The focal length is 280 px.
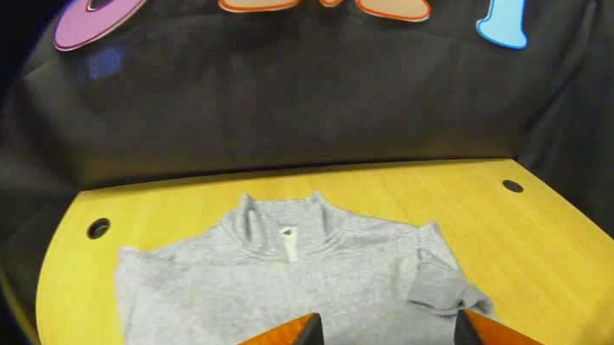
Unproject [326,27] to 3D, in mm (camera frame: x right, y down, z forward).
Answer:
(10, -247, 364)

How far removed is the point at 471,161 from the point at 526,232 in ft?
0.829

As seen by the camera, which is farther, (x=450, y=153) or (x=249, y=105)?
(x=450, y=153)

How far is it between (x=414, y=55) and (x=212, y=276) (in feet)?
1.548

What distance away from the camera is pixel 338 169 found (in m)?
0.512

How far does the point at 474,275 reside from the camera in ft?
0.919

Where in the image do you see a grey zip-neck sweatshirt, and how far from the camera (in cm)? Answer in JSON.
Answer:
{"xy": [291, 291], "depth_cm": 28.3}

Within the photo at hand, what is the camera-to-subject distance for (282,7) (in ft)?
1.105

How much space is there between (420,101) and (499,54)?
214 mm

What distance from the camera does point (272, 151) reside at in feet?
1.555

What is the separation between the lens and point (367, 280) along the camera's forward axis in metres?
0.291

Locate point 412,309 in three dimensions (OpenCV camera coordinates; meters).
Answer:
(0.107, 0.171, 0.250)

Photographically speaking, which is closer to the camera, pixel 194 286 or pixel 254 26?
pixel 194 286

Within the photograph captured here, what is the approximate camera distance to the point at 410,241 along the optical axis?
0.339 meters

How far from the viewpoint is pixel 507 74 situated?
16.66 inches

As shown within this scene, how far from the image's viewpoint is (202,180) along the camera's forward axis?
48.3 cm

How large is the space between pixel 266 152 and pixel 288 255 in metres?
0.216

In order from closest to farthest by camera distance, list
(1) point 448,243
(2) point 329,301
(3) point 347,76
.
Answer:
(2) point 329,301, (1) point 448,243, (3) point 347,76
